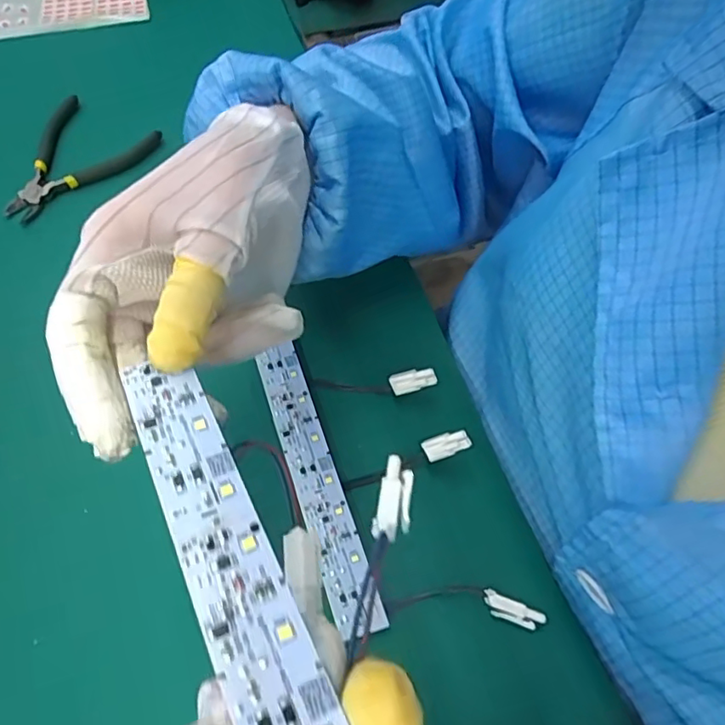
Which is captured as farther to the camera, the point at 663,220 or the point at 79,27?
the point at 79,27

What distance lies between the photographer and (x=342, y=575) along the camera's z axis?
29.0cm

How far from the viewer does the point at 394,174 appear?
0.871ft

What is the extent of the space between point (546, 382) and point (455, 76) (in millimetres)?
207

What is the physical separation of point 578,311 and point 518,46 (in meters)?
0.172

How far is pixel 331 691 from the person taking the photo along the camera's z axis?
13.7 centimetres

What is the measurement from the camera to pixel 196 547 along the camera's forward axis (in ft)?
0.495

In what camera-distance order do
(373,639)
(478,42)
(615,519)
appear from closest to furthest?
(615,519) → (373,639) → (478,42)

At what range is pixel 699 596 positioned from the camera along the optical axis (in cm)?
20.1

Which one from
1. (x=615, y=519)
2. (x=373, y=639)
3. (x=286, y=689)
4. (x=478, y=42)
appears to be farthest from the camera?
(x=478, y=42)

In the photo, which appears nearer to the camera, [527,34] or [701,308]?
[701,308]

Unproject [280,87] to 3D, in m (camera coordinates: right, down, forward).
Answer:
(-0.037, -0.120, 0.238)

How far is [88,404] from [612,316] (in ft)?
0.576

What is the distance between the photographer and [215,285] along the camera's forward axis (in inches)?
7.12

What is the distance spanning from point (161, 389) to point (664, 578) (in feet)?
0.571

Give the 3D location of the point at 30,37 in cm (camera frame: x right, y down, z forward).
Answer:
(-30.8, -30.1, 46.2)

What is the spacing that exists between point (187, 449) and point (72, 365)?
4.8cm

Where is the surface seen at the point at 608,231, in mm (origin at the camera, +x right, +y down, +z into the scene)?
(81, -45, 208)

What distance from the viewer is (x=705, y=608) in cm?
20.1

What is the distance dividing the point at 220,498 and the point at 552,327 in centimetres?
14.8

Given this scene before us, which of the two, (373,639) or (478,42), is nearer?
(373,639)

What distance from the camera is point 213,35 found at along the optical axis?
1.965 ft

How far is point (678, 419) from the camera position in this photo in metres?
0.199
